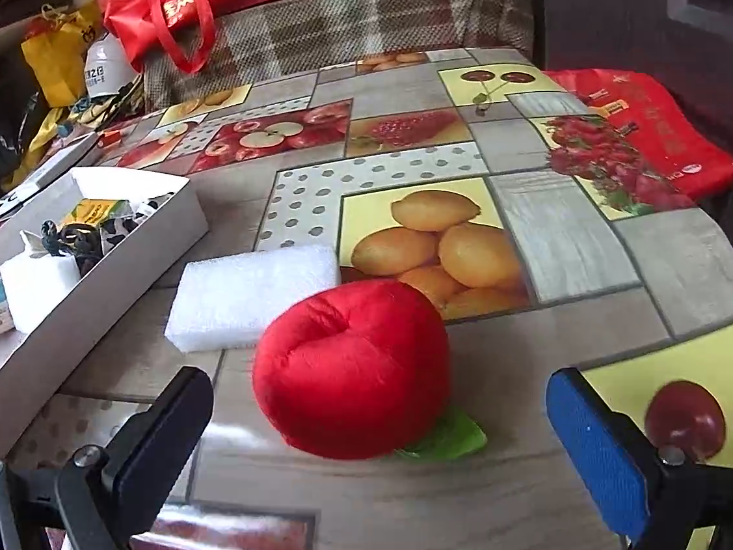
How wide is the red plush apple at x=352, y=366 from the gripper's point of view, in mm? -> The red plush apple at x=352, y=366: about 64 millimetres.
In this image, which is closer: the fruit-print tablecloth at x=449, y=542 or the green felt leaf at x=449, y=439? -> the fruit-print tablecloth
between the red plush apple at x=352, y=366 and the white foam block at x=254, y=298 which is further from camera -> I'd go with the white foam block.
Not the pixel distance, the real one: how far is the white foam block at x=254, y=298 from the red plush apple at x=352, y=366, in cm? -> 8.7 centimetres or so.
